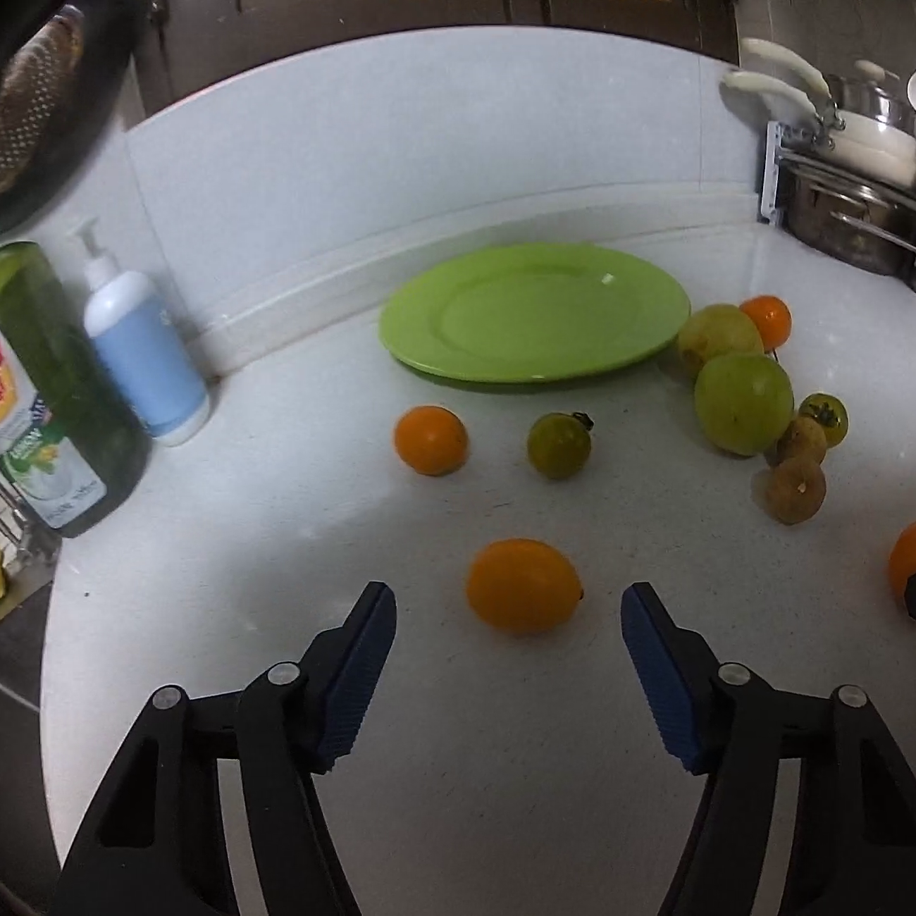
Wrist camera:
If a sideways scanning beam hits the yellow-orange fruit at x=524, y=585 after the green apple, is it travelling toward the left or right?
Left.
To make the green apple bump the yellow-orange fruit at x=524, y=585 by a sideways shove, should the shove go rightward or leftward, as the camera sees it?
Leftward.
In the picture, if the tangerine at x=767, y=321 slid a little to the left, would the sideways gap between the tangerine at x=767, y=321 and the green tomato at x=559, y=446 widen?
No.
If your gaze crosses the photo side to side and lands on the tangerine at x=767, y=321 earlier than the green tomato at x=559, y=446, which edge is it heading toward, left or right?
Left.
